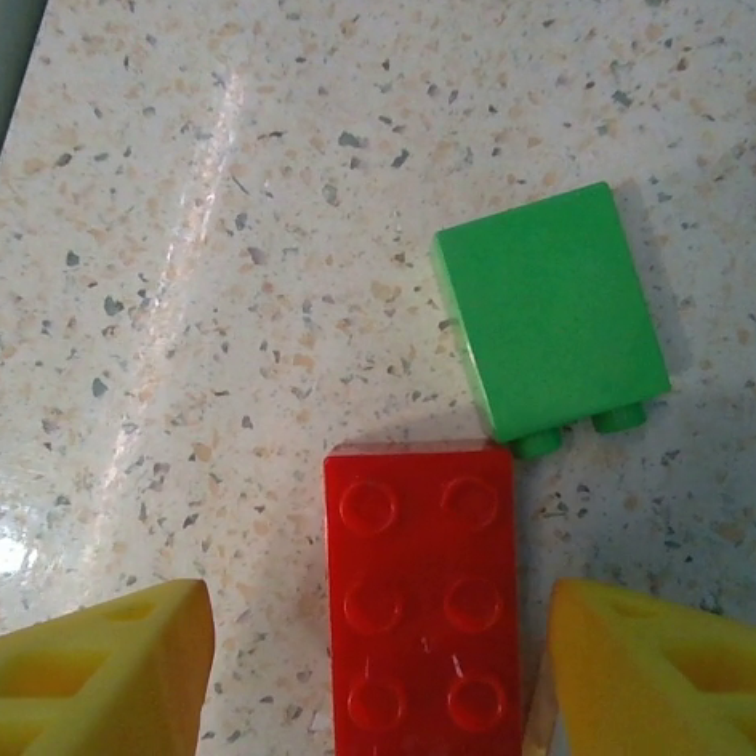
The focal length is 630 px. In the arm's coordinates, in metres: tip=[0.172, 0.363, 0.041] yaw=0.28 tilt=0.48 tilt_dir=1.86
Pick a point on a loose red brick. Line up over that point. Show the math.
Loose red brick: pixel (422, 598)
Where the gripper would land: (378, 587)
Error right in the picture ~ 0.007 m
Error up in the picture ~ -0.001 m
Picture right, in the arm's axes = (cos(yaw), sin(yaw)) = (cos(0.28), sin(0.28)) = (0.961, 0.276)
Picture up, in the arm's axes = (-sin(yaw), cos(yaw)) = (-0.276, 0.961)
Move = error right * picture right + error up * picture up = 0.007 * (0.961, 0.276) + (-0.001) * (-0.276, 0.961) = (0.007, 0.001) m
Goal = tip + move = (0.172, 0.363) + (0.007, 0.001) = (0.179, 0.364) m
Length of the move = sqrt(0.007**2 + 0.001**2) = 0.007 m
Already lined up (within 0.02 m)? 0.007 < 0.02, so yes
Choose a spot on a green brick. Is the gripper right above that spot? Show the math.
Green brick: pixel (548, 317)
Where the gripper would land: (378, 587)
Error right in the picture ~ 0.030 m
Error up in the picture ~ 0.046 m
Picture right, in the arm's axes = (cos(yaw), sin(yaw)) = (cos(0.28), sin(0.28)) = (0.961, 0.276)
Picture up, in the arm's axes = (-sin(yaw), cos(yaw)) = (-0.276, 0.961)
Move = error right * picture right + error up * picture up = 0.030 * (0.961, 0.276) + 0.046 * (-0.276, 0.961) = (0.016, 0.052) m
Goal = tip + move = (0.172, 0.363) + (0.016, 0.052) = (0.188, 0.415) m
Length of the move = sqrt(0.016**2 + 0.052**2) = 0.054 m
Lined up (within 0.02 m)? 0.054 >= 0.02, so no
